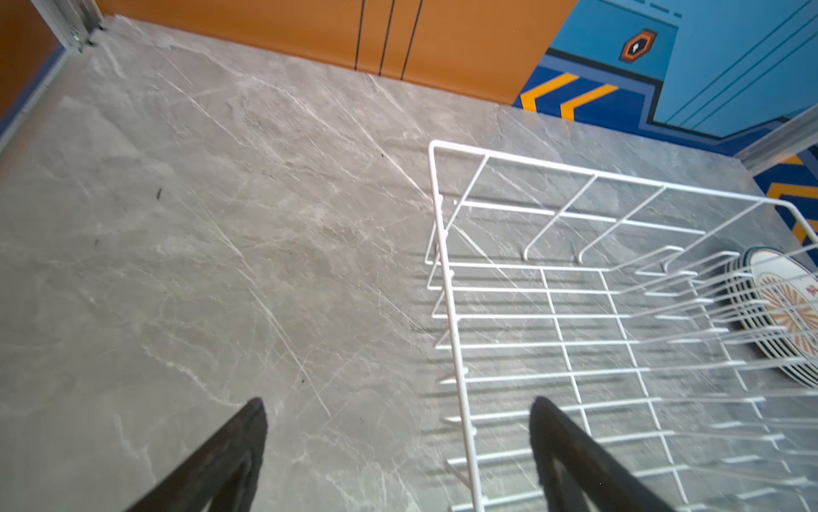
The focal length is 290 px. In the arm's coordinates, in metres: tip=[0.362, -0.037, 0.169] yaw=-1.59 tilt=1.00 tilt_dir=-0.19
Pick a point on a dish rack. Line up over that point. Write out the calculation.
Dish rack: at (583, 304)
Going straight down, the gripper lands at: (346, 421)
Gap right in the picture ≈ 0.265 m
Gap up in the picture ≈ 0.109 m
Picture right, in the arm's axes = (cos(yaw), sin(yaw)) = (cos(-1.59), sin(-1.59)) = (-0.019, -1.000)
Picture up, in the arm's axes = (-sin(yaw), cos(yaw)) = (1.000, -0.019)
Move = gap right * picture right + gap up * picture up = 0.265 * (-0.019, -1.000) + 0.109 * (1.000, -0.019) = (0.104, -0.267) m
New position = tip + move = (0.362, -0.037) + (0.104, -0.267) = (0.466, -0.304) m
Distance to move = sqrt(0.104^2 + (-0.267)^2) = 0.287 m
Lined up to begin with (within 0.02 m)? 0.287 >= 0.02, so no
